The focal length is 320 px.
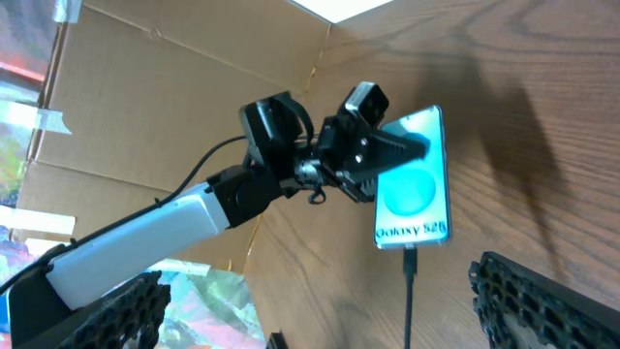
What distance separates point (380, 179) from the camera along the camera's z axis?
32.0cm

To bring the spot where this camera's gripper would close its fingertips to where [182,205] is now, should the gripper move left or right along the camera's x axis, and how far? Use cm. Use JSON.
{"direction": "left", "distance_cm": 13.5}

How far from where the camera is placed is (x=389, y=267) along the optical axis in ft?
1.459

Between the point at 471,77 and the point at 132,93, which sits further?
the point at 132,93

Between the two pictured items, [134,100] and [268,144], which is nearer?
[268,144]

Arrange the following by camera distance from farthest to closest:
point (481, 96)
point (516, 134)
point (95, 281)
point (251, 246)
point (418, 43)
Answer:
point (251, 246)
point (418, 43)
point (481, 96)
point (516, 134)
point (95, 281)

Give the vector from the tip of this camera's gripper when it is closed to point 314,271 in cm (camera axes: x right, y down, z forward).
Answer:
(1.4, 16.0, 52.4)

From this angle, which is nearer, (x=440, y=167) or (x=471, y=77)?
(x=440, y=167)

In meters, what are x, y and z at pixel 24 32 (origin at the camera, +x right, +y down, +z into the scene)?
(-0.624, -0.310, 0.690)

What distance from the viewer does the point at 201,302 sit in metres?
1.002

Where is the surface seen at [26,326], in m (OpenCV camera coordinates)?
(-0.246, 0.135, 0.274)

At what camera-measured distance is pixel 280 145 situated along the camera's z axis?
39.2cm

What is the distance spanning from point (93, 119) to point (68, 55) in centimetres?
15.1

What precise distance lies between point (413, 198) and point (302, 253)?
43.8 cm

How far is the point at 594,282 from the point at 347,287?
13.02 inches

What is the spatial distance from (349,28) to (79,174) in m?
0.777

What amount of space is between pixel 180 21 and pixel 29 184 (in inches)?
21.57

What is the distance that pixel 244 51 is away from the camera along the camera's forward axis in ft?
2.788

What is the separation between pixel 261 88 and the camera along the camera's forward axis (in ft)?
2.918

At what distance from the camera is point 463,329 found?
32.6cm

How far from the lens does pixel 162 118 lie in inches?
32.39

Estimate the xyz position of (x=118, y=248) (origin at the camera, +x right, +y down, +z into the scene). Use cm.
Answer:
(-19.1, 7.7, 31.6)

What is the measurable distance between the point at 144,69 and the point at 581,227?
2.870ft

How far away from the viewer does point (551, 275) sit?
272 millimetres

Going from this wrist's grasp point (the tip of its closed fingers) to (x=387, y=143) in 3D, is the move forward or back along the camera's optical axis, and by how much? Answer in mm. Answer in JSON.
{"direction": "forward", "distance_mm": 230}

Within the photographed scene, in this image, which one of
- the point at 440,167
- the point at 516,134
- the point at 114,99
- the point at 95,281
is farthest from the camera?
the point at 114,99

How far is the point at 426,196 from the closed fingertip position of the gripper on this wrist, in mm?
211
